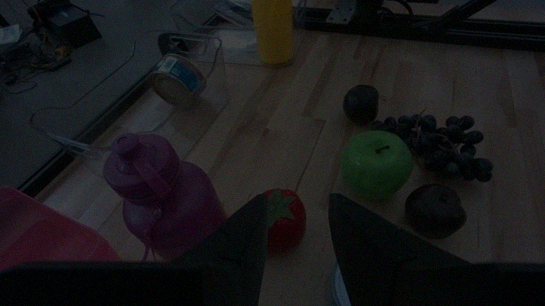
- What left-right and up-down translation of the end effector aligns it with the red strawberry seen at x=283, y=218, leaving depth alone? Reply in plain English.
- Shift it 0.002 m left and 0.097 m down.
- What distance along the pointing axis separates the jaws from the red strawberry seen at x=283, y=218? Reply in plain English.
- 0.140 m forward.
